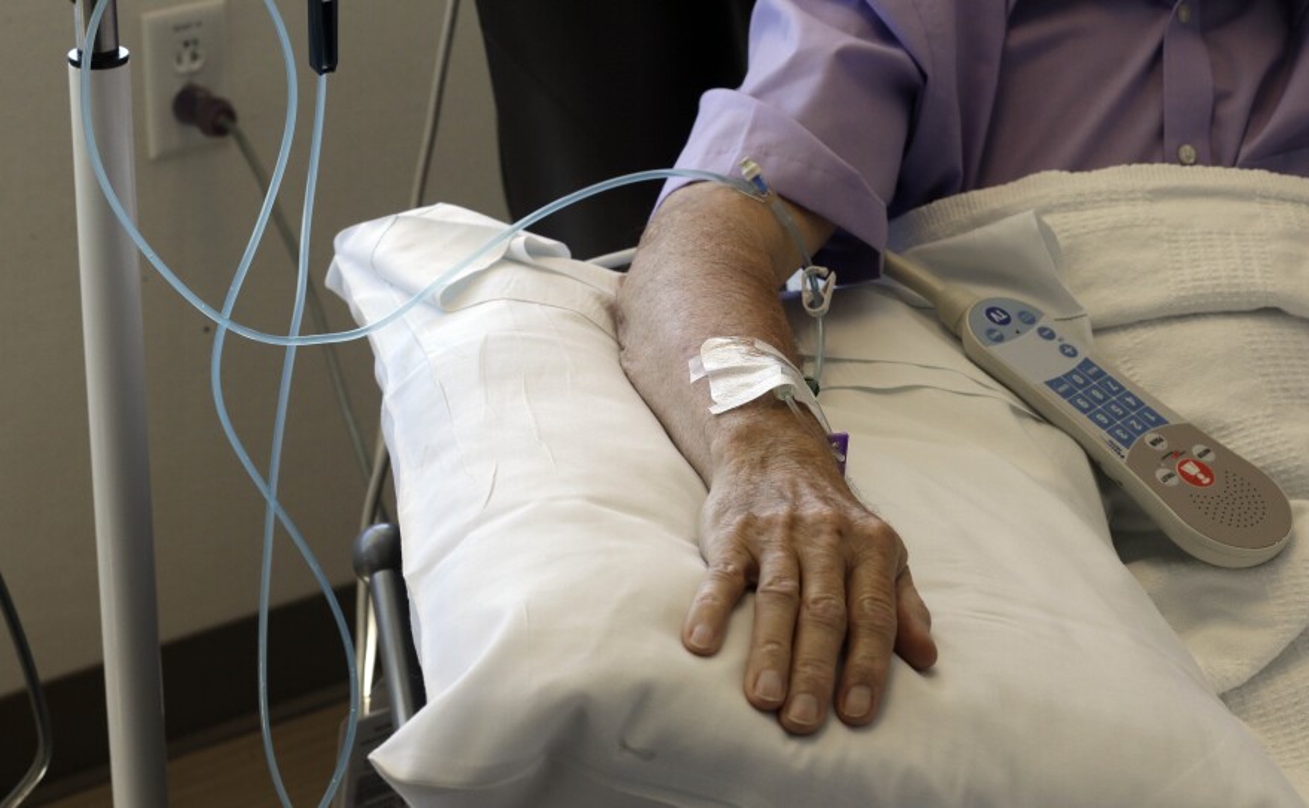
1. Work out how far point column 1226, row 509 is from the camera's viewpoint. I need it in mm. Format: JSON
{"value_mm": 1327}
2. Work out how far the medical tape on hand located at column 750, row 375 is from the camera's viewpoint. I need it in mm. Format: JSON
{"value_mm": 1280}
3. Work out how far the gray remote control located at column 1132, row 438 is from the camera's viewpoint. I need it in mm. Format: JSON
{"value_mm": 1357}
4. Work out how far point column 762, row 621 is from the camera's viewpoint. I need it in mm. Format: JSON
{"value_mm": 1111}
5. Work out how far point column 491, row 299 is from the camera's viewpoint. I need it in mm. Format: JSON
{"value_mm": 1346}
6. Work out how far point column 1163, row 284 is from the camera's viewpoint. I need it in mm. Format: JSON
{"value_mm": 1449}
